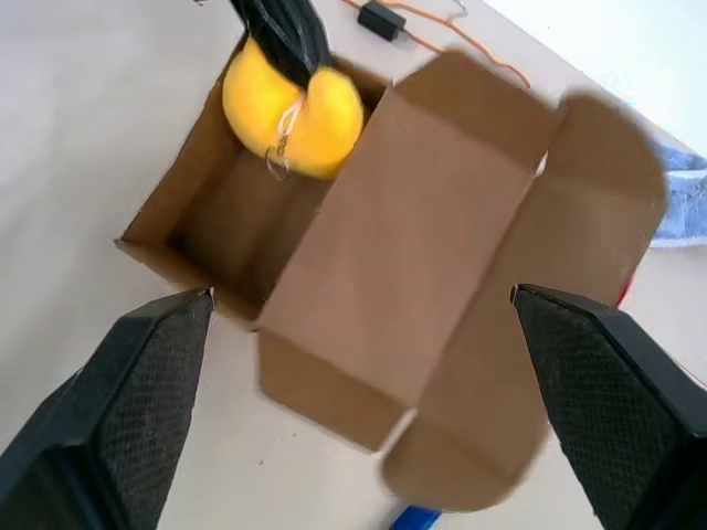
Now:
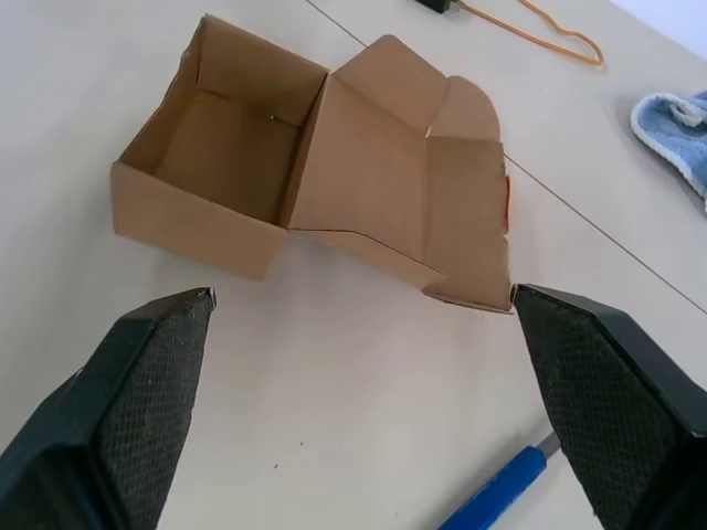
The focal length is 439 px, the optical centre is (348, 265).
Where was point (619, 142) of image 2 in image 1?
hidden
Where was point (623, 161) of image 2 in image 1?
hidden
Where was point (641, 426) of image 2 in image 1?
on the gripper
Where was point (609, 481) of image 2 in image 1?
on the gripper
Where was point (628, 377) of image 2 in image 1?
on the gripper
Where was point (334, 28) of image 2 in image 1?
hidden
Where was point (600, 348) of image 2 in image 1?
on the gripper
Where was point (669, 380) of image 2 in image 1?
on the gripper
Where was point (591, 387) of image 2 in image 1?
on the gripper
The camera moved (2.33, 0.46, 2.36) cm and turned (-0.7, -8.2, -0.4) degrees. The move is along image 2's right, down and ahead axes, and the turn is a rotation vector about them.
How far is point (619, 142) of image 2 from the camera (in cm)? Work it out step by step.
Same point in image 1: hidden, so can't triangulate
Depth by eye ≈ 43.1 cm
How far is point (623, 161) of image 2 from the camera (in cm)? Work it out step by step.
Same point in image 1: hidden, so can't triangulate
Depth by eye ≈ 41.7 cm
